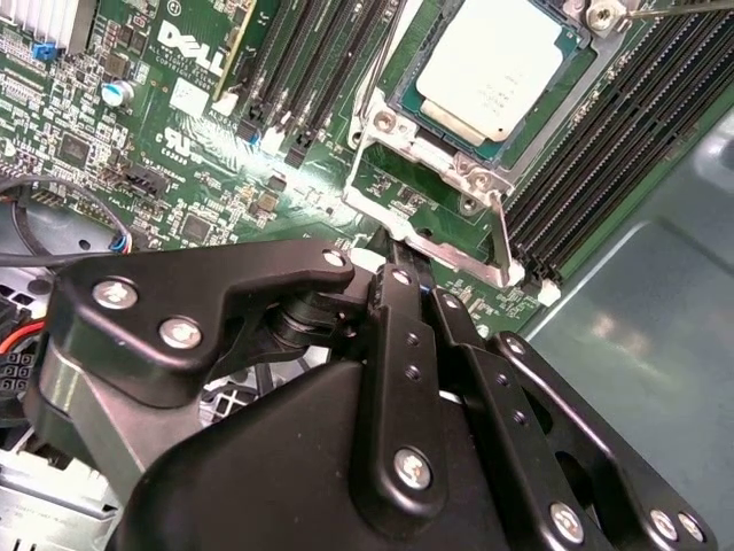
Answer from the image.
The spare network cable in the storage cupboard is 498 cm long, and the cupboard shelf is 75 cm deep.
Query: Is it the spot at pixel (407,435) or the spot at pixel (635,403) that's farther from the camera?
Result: spot at pixel (635,403)
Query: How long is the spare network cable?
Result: 498 cm
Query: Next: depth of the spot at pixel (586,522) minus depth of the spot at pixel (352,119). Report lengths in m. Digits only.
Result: -0.112
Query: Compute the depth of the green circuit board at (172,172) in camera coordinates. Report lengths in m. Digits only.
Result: 0.195
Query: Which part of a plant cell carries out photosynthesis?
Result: The chloroplast
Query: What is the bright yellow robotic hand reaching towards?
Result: The robotic hand is black, not yellow, and it is reaching towards the open latch frame by the processor socket.
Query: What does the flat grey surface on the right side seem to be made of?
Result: It seems to be made of sheet metal.
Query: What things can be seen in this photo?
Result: A black robotic hand, a green Dell circuit board with a processor in its socket, long black memory slots, some cables and a grey metal case are in view.
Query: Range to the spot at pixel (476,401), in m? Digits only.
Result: 0.091
